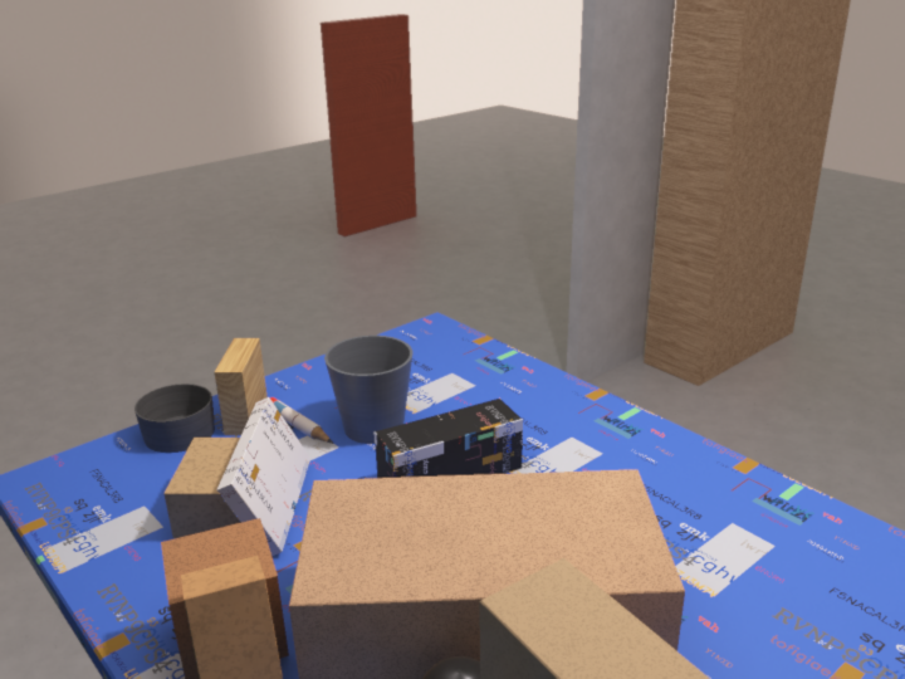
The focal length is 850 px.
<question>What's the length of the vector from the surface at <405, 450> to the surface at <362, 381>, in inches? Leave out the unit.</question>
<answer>3.9</answer>
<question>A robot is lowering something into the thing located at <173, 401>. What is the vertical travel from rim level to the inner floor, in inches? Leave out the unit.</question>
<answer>1.4</answer>
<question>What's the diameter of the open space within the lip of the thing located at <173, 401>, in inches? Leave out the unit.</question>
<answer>2.9</answer>
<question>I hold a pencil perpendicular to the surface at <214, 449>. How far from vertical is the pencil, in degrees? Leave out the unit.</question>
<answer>0</answer>
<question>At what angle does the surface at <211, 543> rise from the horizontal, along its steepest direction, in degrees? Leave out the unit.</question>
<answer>0</answer>
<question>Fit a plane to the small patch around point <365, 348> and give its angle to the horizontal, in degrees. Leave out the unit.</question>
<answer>81</answer>
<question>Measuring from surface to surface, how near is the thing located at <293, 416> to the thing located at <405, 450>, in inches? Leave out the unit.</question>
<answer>2.9</answer>
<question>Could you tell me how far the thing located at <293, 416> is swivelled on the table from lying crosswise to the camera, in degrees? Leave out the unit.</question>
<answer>46</answer>
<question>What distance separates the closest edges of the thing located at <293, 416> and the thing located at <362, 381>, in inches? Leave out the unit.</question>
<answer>0.8</answer>
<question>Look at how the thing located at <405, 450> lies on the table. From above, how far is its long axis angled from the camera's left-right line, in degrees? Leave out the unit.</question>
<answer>26</answer>
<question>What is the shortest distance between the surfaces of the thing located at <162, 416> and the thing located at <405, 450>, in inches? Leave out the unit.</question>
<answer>7.7</answer>
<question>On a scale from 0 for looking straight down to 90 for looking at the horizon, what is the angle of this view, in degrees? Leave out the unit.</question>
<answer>64</answer>
